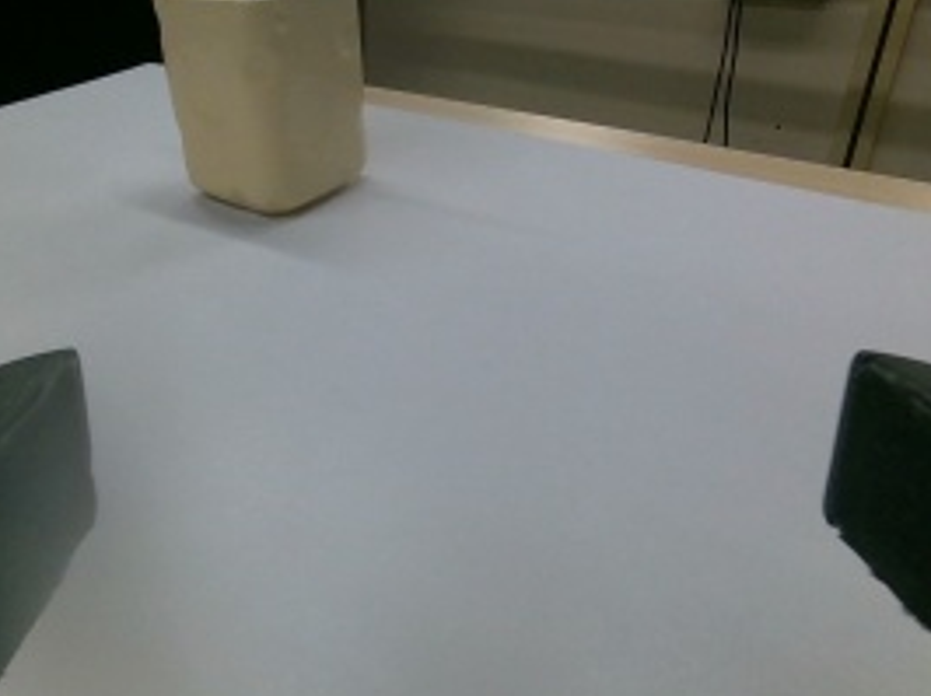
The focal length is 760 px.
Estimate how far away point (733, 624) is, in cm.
18.3
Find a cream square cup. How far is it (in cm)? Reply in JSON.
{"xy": [260, 54], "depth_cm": 34.7}
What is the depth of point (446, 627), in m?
0.19
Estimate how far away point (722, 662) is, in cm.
17.5
